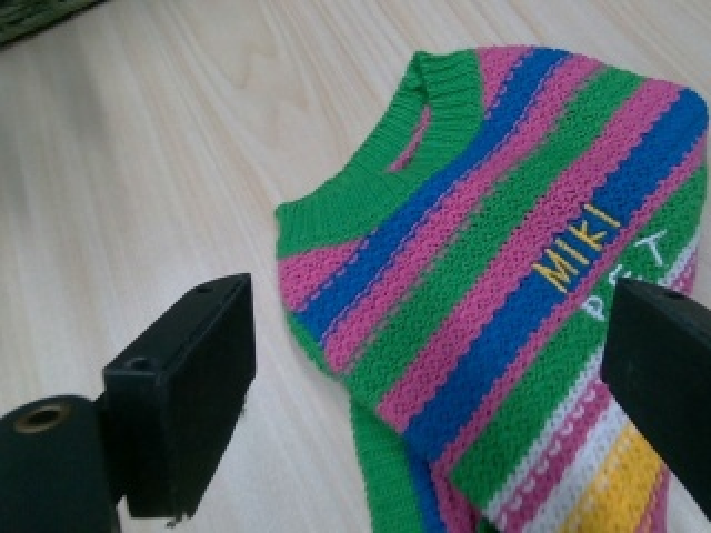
- From where this photo was taken, how far away is the spot at pixel (296,478)? Reply in plain English.
- The spot at pixel (296,478) has a depth from the camera of 17.4cm.
- How far is the spot at pixel (461,476) from me, looking through this camera? Reply in plain English.
- The distance between the camera and the spot at pixel (461,476) comes out to 14.6cm.
- 9.3cm — is the spot at pixel (589,45) closer than that to the camera?
- nope
- Need to know the nearer one: the spot at pixel (641,167) or the spot at pixel (52,276). Reply in plain English.
- Comparing the spot at pixel (641,167) and the spot at pixel (52,276), the smaller distance from the camera belongs to the spot at pixel (641,167).
- Tell me how far into the scene the spot at pixel (481,169) sits, measured from the camera. Reply in plain English.
- The distance between the camera and the spot at pixel (481,169) comes out to 18.2cm.
- I want to know how far the spot at pixel (683,258) is from the camera. Reply in plain English.
- The spot at pixel (683,258) appears at a camera distance of 15.5cm.
- Roughly how far is the spot at pixel (461,476) from the spot at pixel (52,276) in the actual scene? Reply in plain English.
- The actual distance between the spot at pixel (461,476) and the spot at pixel (52,276) is close to 19.7cm.
